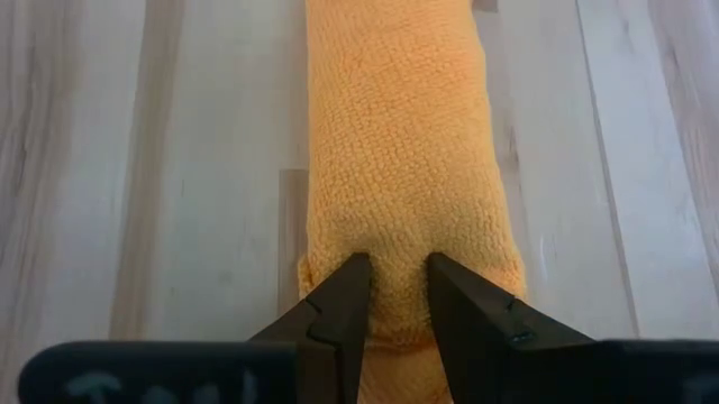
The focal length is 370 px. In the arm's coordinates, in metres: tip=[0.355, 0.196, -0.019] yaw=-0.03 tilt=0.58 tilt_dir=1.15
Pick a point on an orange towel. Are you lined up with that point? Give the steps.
Orange towel: at (408, 192)
Going straight down, the gripper lands at: (395, 266)
Error right in the image: about 0.000 m
Error up in the image: about 0.020 m
Image right, in the arm's axes = (cos(yaw), sin(yaw)) = (cos(-0.03), sin(-0.03)) = (1.000, -0.030)
Image up, in the arm's axes = (-sin(yaw), cos(yaw)) = (0.030, 1.000)
Move = error right * image right + error up * image up = 0.000 * (1.000, -0.030) + 0.020 * (0.030, 1.000) = (0.001, 0.020) m
Goal = tip + move = (0.355, 0.196) + (0.001, 0.020) = (0.356, 0.216) m
Distance to move = sqrt(0.001^2 + 0.020^2) = 0.02002 m
Lined up (within 0.02 m)? 0.02002 >= 0.02, so no
